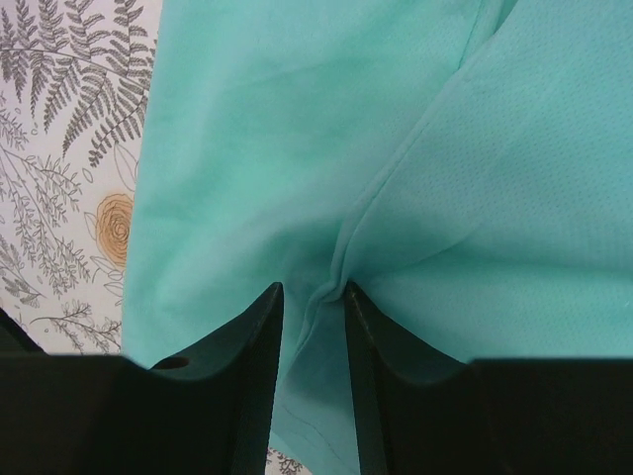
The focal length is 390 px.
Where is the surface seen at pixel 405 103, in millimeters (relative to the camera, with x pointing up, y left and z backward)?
(46, -29, -128)

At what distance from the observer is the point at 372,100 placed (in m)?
0.13

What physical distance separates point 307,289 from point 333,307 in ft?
0.04

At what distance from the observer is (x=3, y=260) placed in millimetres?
248

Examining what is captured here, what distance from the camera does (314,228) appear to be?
14.6 centimetres

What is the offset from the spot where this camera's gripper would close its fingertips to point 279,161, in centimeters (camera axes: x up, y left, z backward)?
(5.0, 1.3, -0.1)

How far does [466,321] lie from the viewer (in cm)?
13.1

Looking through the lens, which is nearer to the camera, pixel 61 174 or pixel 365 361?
pixel 365 361

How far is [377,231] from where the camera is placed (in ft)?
0.44

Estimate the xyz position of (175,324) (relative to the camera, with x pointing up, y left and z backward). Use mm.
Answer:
(-39, 66, -182)

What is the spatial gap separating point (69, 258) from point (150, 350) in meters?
0.08

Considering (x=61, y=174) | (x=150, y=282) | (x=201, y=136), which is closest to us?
(x=201, y=136)

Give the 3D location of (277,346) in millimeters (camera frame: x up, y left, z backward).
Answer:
(-33, 13, -124)

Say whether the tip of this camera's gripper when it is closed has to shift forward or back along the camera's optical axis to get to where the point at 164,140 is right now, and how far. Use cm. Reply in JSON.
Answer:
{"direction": "forward", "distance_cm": 1.9}

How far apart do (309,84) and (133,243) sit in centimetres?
11.2

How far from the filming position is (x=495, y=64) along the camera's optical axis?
11.2cm

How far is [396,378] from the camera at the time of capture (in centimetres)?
6.3

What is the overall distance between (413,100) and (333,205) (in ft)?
0.15

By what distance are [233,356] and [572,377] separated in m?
0.06

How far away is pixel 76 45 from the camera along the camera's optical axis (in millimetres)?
188

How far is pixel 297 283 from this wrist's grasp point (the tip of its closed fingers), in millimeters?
9

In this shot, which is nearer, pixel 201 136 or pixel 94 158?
pixel 201 136

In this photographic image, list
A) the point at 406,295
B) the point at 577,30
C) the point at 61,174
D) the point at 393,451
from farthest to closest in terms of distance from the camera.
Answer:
the point at 61,174, the point at 406,295, the point at 577,30, the point at 393,451

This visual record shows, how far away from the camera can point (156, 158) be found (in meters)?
0.17

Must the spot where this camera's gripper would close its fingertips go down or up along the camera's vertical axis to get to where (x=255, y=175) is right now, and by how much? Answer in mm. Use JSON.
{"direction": "up", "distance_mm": 46}
